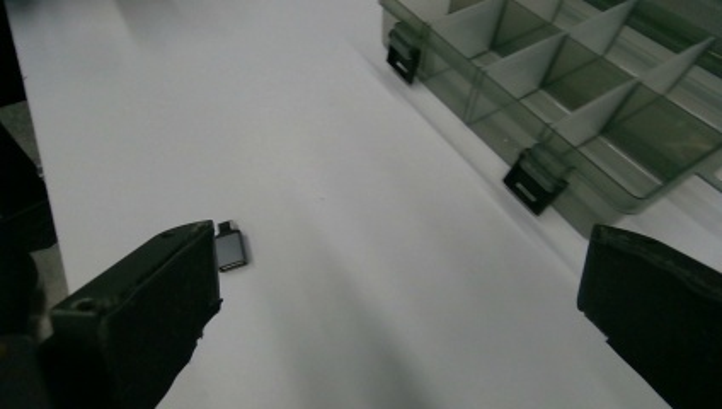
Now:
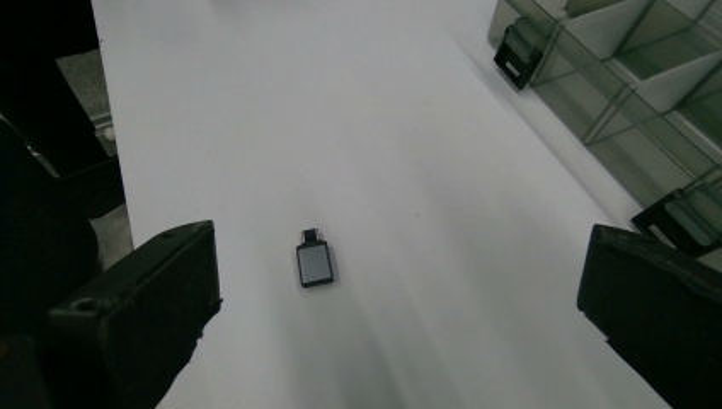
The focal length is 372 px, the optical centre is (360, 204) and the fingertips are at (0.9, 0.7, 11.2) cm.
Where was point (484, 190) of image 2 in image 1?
[382, 172]
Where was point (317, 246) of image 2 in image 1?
[230, 235]
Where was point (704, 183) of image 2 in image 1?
[541, 140]
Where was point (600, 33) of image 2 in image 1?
[469, 30]
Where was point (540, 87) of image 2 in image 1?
[429, 81]
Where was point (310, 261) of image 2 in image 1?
[226, 248]
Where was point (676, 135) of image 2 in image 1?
[522, 109]
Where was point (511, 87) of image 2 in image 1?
[404, 83]
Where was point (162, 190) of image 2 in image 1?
[88, 203]
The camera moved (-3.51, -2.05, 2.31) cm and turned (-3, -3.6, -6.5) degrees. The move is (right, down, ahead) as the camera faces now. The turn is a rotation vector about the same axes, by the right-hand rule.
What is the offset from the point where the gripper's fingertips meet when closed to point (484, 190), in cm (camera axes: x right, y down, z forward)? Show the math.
Same point in image 1: (382, 172)
Lens distortion: small
Without the rotation = (382, 172) rotated by (3, 3.6, 6.5) degrees = (410, 156)
Disparity in x = 410 - 484 = -74 px
Pixels from centre = 410 - 360 = 50 px
Depth = (focal length × move right - pixels from centre × move ahead) / disparity = (372 × (-3.51) - 50 × 2.31) / (-74) = (-1305.72 - 115.5) / (-74) = -1421.22 / (-74) = 19.2 cm
Right of the camera = (x - centre x) × depth / focal length = (484 - 360) × 19.2 / 372 = 6.4 cm
Down from the camera = (y - centre y) × depth / focal length = (190 - 204) × 19.2 / 372 = -0.7 cm
From the fingertips = (right, down, depth) - fingertips = (6.4, -0.7, 19.2) - (0.9, 0.7, 11.2) = (5.5, -1.4, 8.0) cm
Between the fingers? no
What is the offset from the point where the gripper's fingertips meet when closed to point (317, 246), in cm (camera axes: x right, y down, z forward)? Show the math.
Same point in image 1: (230, 235)
Lens distortion: small
Without the rotation = (230, 235) rotated by (3, 3.6, 6.5) degrees = (254, 202)
Disparity in x = 254 - 317 = -63 px
Pixels from centre = 254 - 360 = -106 px
Depth = (focal length × move right - pixels from centre × move ahead) / disparity = (372 × (-3.51) - (-106) × 2.31) / (-63) = (-1305.72 - (-244.86)) / (-63) = -1060.86 / (-63) = 16.8 cm
Right of the camera = (x - centre x) × depth / focal length = (317 - 360) × 16.8 / 372 = -1.9 cm
Down from the camera = (y - centre y) × depth / focal length = (246 - 204) × 16.8 / 372 = 1.9 cm
From the fingertips = (right, down, depth) - fingertips = (-1.9, 1.9, 16.8) - (0.9, 0.7, 11.2) = (-2.8, 1.2, 5.6) cm
Between the fingers? no
